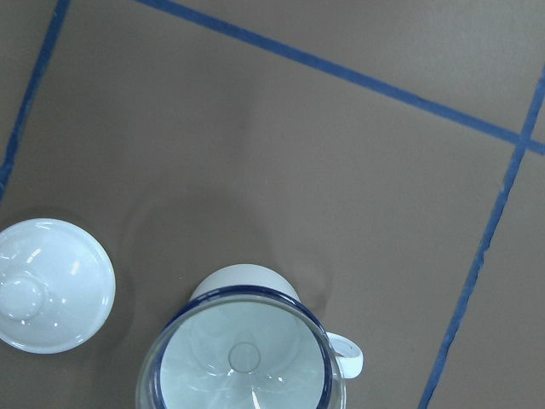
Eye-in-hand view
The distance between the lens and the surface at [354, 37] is 32.4 cm.
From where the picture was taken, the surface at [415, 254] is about 33.7 cm away.
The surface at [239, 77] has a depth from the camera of 31.9 cm.
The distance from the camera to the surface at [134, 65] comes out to 31.4 cm.
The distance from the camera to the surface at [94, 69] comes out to 31.2 cm.
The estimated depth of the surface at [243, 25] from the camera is 31.7 cm.
